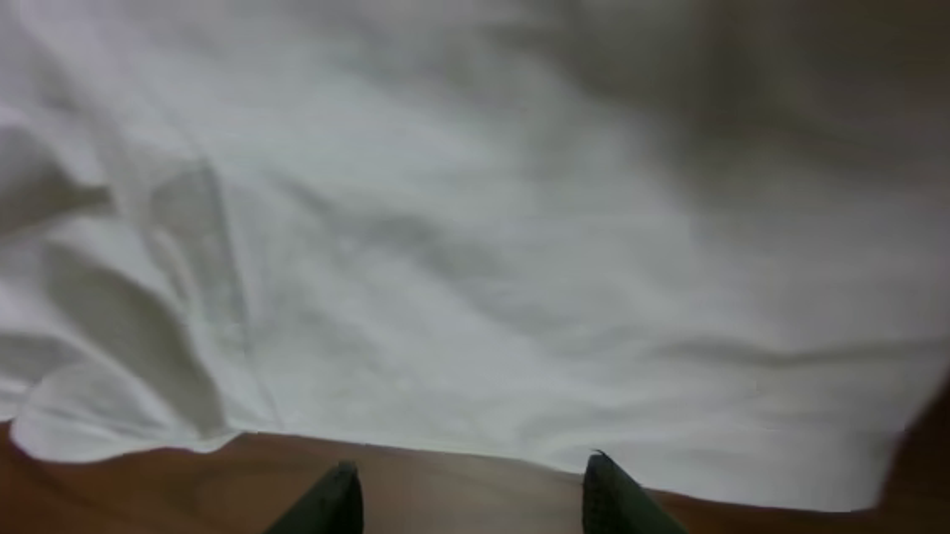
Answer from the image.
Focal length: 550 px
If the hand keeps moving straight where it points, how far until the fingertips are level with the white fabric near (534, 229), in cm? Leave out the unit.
9.7
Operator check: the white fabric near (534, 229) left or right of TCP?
right
